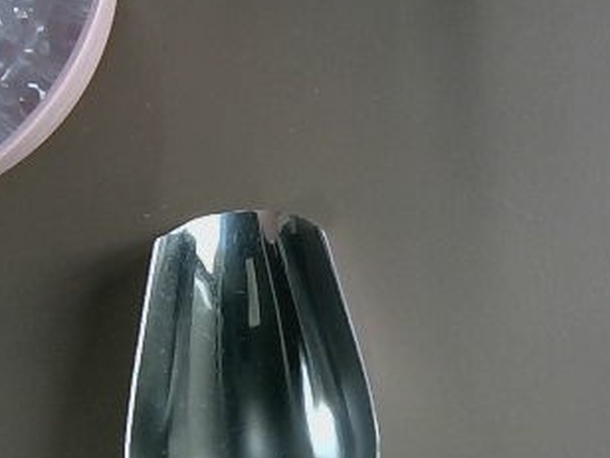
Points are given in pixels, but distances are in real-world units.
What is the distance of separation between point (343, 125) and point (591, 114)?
0.350 feet

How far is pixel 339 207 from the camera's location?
395mm

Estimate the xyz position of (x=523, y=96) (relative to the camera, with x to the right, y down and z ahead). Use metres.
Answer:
(0.094, -0.057, 0.394)

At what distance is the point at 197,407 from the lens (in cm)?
36.4

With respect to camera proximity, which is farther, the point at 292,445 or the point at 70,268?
the point at 70,268

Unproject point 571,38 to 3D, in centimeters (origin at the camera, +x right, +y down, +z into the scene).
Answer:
(11.5, -8.2, 39.5)

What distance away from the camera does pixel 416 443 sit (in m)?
0.39

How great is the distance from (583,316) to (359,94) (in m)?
0.14

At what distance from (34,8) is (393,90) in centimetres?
14.7

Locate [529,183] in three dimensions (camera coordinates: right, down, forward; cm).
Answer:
(9.7, -2.0, 39.1)

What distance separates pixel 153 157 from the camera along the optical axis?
15.74 inches

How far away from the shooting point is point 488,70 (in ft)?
1.30

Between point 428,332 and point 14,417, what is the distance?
18.1cm

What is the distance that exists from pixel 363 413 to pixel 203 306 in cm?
7.9

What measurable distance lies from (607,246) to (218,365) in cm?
17.2

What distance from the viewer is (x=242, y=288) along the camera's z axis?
38.0cm

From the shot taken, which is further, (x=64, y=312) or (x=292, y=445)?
(x=64, y=312)

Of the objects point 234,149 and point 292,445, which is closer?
point 292,445

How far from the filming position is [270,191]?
396 mm

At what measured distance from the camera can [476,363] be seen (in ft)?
1.27

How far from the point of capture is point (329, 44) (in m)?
0.40
